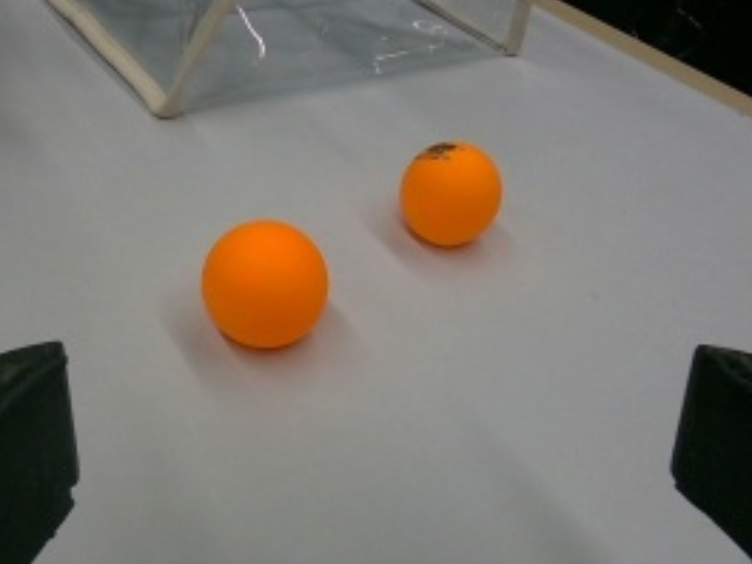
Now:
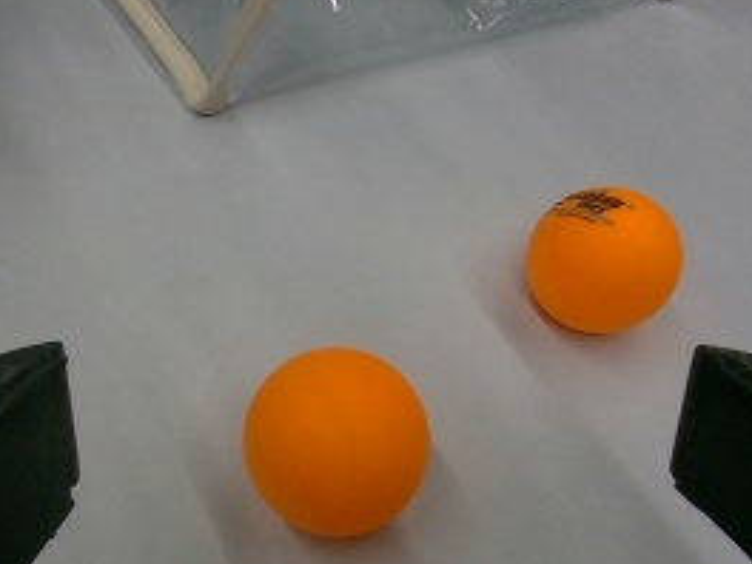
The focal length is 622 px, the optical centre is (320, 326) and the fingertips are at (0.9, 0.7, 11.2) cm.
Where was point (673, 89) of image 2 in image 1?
[515, 111]
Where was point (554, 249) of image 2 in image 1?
[414, 183]
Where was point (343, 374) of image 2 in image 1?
[270, 234]
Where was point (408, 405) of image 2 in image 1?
[313, 253]
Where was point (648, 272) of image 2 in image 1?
[477, 195]
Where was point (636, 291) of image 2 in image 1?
[472, 211]
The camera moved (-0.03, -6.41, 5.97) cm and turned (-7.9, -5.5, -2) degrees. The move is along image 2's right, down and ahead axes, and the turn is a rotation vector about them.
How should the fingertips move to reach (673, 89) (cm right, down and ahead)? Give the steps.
In image 1: (515, 111)
Lens distortion: small
With the camera's turn undone = (515, 111) rotated by (7.9, 5.5, 2) degrees = (607, 8)
Disparity in y = 8 − 89 = -81 px
Pixels from centre = 8 − 326 = -318 px
Depth = (focal length × move down − pixels from centre × move ahead) ÷ disparity = (622 × (-6.41) − (-318) × 5.97) ÷ (-81) = (-3987.02 − (-1898.46)) ÷ (-81) = -2088.56 ÷ (-81) = 25.8 cm
Right of the camera ≈ 14.8 cm
Down from the camera ≈ -9.9 cm
Offset = (right, down, depth) − fingertips = (14.8, -9.9, 25.8) − (0.9, 0.7, 11.2) = (13.9, -10.6, 14.6) cm
Between the fingers? no
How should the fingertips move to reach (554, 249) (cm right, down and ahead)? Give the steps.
In image 1: (414, 183)
Lens distortion: small
With the camera's turn undone = (414, 183) rotated by (7.9, 5.5, 2) degrees = (489, 90)
Disparity in y = 90 − 249 = -159 px
Pixels from centre = 90 − 326 = -236 px
Depth = (focal length × move down − pixels from centre × move ahead) ÷ disparity = (622 × (-6.41) − (-236) × 5.97) ÷ (-159) = (-3987.02 − (-1408.92)) ÷ (-159) = -2578.1 ÷ (-159) = 16.2 cm
Right of the camera = (x − centre x) × depth ÷ focal length = (554 − 320) × 16.2 ÷ 622 = 6.1 cm
Down from the camera = (y − centre y) × depth ÷ focal length = (249 − 326) × 16.2 ÷ 622 = -2.0 cm
Offset = (right, down, depth) − fingertips = (6.1, -2.0, 16.2) − (0.9, 0.7, 11.2) = (5.2, -2.7, 5.0) cm
Between the fingers? no
